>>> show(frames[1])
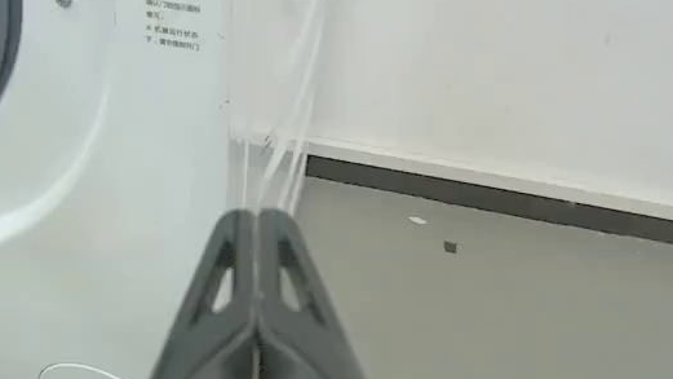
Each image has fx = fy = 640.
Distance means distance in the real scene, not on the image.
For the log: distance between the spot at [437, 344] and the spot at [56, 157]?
around 51.7 cm
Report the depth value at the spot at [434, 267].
around 87.1 cm
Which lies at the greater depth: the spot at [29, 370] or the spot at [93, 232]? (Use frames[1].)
the spot at [29, 370]
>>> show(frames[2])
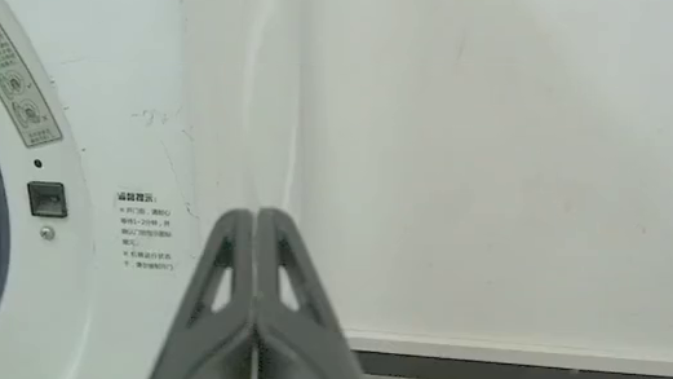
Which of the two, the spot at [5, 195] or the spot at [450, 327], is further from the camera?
the spot at [450, 327]
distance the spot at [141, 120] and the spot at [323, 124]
around 53.3 cm
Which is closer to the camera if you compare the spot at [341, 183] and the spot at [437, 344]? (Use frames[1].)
the spot at [437, 344]
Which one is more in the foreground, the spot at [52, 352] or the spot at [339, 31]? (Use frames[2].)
the spot at [52, 352]
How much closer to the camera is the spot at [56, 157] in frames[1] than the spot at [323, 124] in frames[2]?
43.8 cm
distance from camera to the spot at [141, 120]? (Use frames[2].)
around 31.6 cm
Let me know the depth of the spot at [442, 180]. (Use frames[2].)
around 85.4 cm
